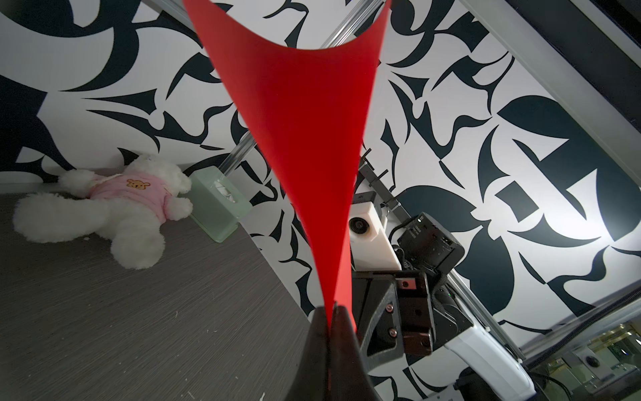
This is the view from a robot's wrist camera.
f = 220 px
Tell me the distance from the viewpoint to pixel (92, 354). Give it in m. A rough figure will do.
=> 0.34 m.
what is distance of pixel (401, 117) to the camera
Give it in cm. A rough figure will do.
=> 71 cm.
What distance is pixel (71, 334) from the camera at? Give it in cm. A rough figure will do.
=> 34 cm.
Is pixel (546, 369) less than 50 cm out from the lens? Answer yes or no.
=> No.
